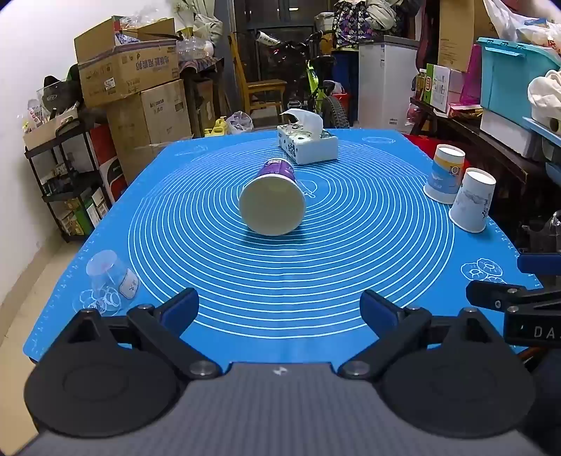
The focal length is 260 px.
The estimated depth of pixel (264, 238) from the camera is 13.2 inches.
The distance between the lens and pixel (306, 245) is 12.6 inches.
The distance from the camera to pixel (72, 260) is 12.3 inches.
